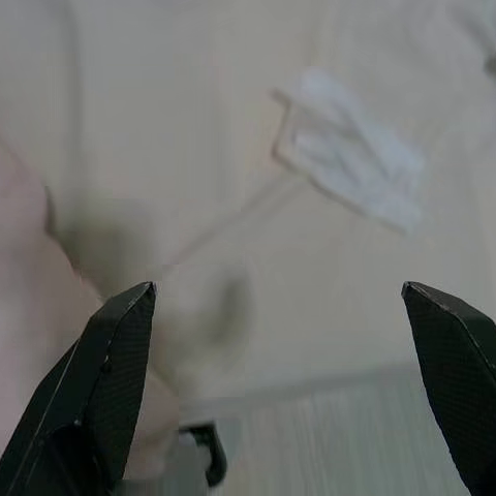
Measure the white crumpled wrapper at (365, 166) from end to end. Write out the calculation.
True span ~ 12.7 cm
Opposite edges: (275, 95), (421, 211)
Span in pixels = sqrt((421 - 275)**2 + (211 - 95)**2) = 186 px
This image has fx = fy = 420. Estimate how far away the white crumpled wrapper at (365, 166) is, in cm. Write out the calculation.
Depth = focal length * true span / span in pixels = 420 * 12.7 / 186 = 28.7 cm
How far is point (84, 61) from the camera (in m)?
0.289
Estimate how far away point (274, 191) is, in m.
0.278
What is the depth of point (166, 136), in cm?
28.1
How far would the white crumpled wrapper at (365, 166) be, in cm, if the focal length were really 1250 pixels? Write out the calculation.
Depth = focal length * true span / span in pixels = 1250 * 12.7 / 186 = 85.3 cm
